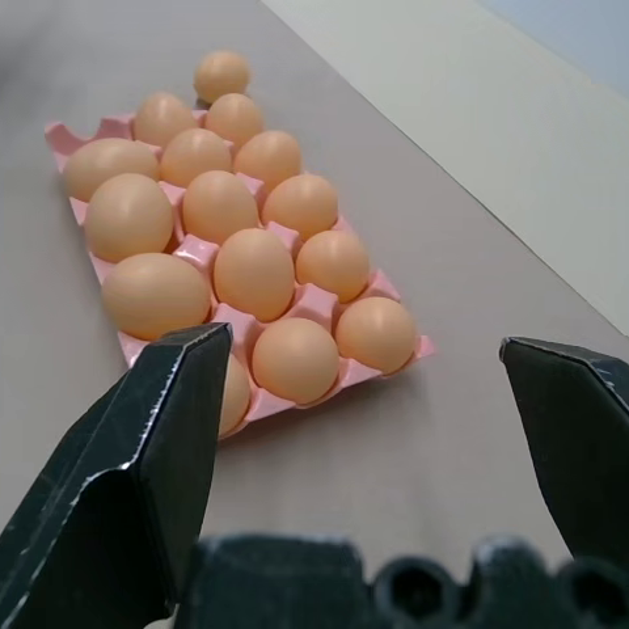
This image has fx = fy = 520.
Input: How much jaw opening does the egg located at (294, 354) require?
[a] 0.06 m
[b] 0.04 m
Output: [b]
